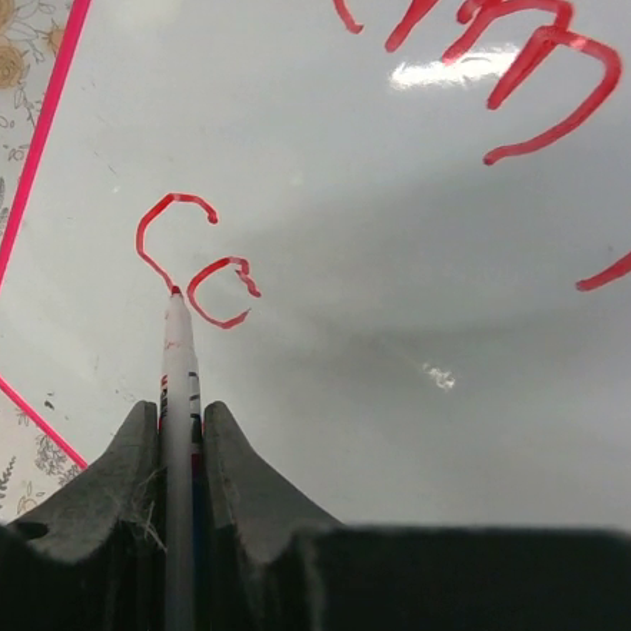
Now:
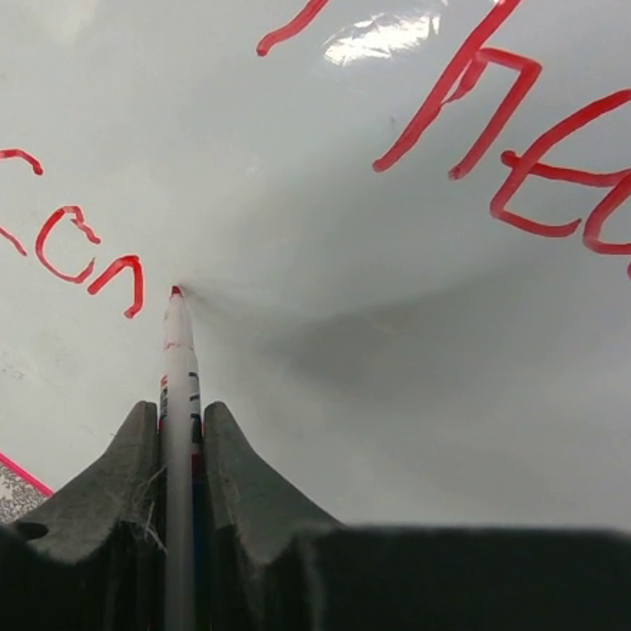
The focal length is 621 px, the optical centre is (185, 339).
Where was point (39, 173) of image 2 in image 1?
[215, 223]
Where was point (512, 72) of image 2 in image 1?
out of view
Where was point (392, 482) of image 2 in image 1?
hidden
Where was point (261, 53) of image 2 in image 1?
[489, 163]
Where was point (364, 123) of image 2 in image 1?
[580, 245]
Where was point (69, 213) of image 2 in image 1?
[238, 266]
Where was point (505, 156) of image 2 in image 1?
out of view
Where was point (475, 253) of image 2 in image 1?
out of view
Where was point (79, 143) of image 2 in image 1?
[267, 205]
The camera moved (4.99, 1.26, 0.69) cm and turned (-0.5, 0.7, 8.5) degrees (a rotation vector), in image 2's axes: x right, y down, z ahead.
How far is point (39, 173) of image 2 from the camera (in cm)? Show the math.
In image 1: (215, 223)
Lens distortion: small
Without the rotation = (215, 223) rotated by (0.5, -0.7, -8.5) degrees = (190, 215)
Disparity in x = 190 − 39 = 151 px
Pixels from centre = 190 − 185 = 5 px
Depth = (focal length × move right − pixels from centre × move ahead) ÷ disparity = (621 × 4.99 − 5 × 0.69) ÷ 151 = (3098.79 − 3.45) ÷ 151 = 3095.34 ÷ 151 = 20.5 cm
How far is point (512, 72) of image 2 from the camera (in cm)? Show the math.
In image 1: out of view, so can't triangulate
Estimated depth ≈ 13.0 cm
